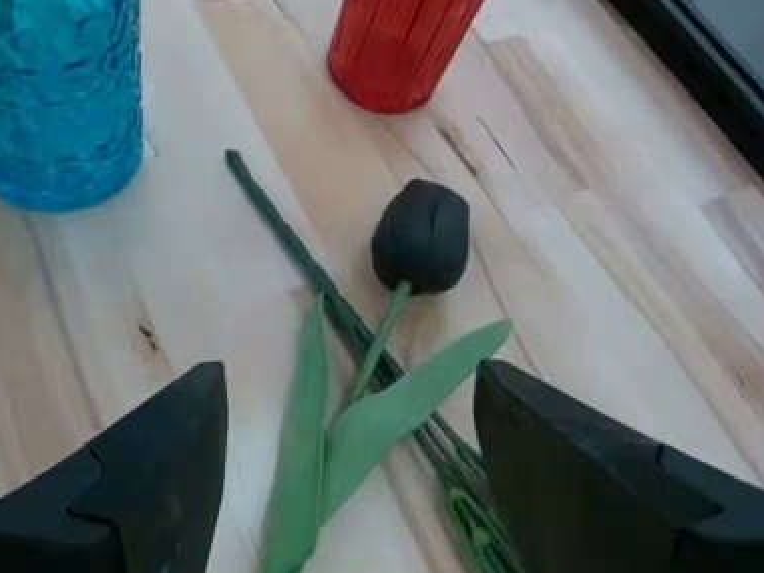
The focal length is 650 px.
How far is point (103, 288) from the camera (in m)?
0.224
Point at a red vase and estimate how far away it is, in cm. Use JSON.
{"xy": [415, 7], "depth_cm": 24.4}
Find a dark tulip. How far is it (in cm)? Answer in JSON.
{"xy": [421, 238], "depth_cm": 22.4}
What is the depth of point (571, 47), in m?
0.334
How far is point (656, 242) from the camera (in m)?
0.282
